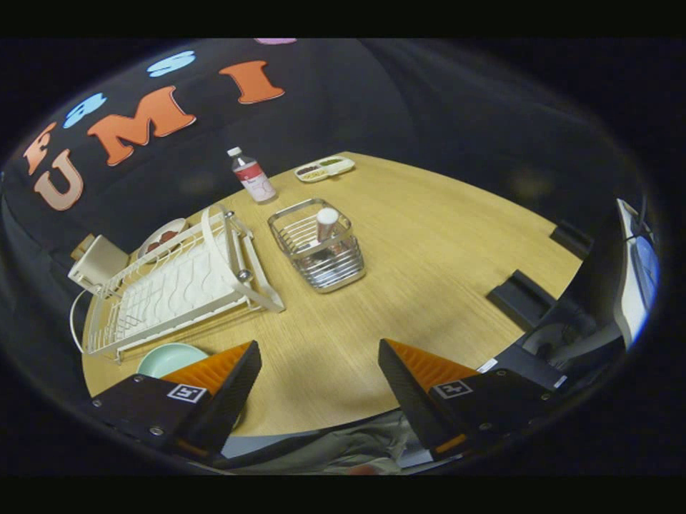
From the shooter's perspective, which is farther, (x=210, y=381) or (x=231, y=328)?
(x=231, y=328)

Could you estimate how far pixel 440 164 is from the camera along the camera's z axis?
2.969 ft

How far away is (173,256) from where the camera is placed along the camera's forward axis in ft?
1.50

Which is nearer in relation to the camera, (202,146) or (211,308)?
(211,308)

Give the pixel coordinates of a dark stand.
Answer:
[524, 302]

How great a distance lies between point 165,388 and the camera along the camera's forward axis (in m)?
0.06

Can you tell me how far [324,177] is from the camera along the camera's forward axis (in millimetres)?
543

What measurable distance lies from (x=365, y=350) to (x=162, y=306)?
1.239 ft

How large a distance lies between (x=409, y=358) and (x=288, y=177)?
2.022 feet

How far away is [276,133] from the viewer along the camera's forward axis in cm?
62.7

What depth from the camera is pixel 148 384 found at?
56 millimetres

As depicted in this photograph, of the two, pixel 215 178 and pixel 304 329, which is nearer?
pixel 304 329

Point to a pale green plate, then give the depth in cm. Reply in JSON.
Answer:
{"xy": [168, 357], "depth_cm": 23.9}

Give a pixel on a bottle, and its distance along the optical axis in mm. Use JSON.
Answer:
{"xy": [251, 175], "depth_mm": 451}

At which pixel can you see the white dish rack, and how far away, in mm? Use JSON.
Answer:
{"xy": [176, 285], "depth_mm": 367}

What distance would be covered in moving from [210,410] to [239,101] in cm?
79.0

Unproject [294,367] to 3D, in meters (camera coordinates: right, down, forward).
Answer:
(-0.050, 0.141, 0.230)

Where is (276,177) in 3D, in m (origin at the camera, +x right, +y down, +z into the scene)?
(-0.188, -0.271, 0.630)

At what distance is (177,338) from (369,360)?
29.2 centimetres

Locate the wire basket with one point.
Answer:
[319, 246]

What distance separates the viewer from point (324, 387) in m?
0.21

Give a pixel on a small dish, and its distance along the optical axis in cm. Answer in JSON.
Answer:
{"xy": [161, 238], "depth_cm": 52.8}

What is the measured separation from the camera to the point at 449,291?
26.0cm
